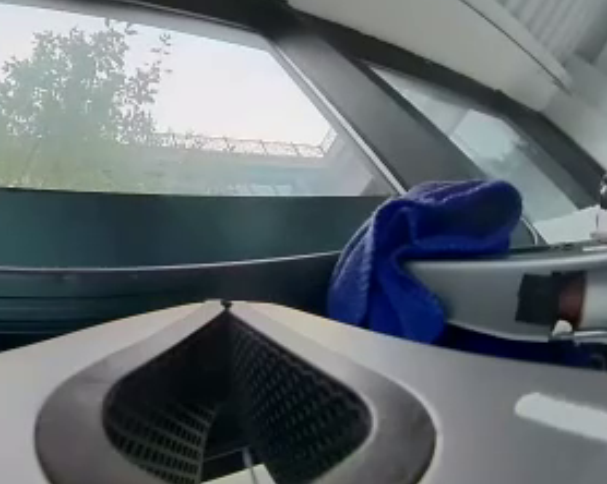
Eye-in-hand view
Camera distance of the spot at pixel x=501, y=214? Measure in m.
0.145 meters
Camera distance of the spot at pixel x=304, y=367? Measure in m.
0.086 meters
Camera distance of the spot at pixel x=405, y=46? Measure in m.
1.193 meters
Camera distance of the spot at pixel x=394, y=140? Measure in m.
0.541 meters
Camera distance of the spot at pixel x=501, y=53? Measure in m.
1.534 meters
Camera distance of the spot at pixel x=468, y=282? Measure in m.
0.136 meters
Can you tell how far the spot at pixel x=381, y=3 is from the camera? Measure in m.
0.972 meters
